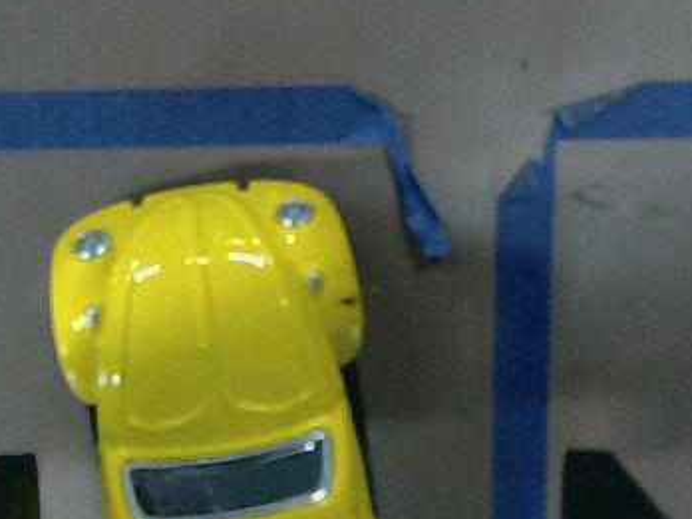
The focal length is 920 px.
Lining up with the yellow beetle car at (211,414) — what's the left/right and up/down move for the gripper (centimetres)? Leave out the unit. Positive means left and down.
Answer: (1.6, -2.0)
